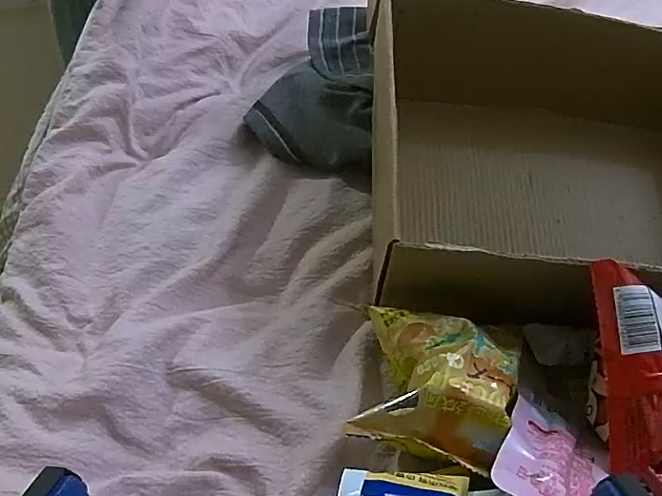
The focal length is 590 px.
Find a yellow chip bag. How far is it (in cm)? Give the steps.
Position in the image: (452, 369)
Edge pixels: (420, 455), (449, 315)
Size in the image = √((449 − 420)² + (455 − 315)²) = 143 px
Physical size ≈ 6.5 cm
Distance = focal length × physical size ÷ size in the image = 590 × 6.5 ÷ 143 = 26.8 cm
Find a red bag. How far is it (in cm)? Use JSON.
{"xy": [653, 364], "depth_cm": 23.6}
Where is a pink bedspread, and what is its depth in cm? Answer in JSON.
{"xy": [176, 347], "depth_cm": 29.9}
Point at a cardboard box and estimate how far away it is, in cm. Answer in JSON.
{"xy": [542, 141], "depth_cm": 39.5}
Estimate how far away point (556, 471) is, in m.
0.221
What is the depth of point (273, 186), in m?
0.403
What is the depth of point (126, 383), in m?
0.277
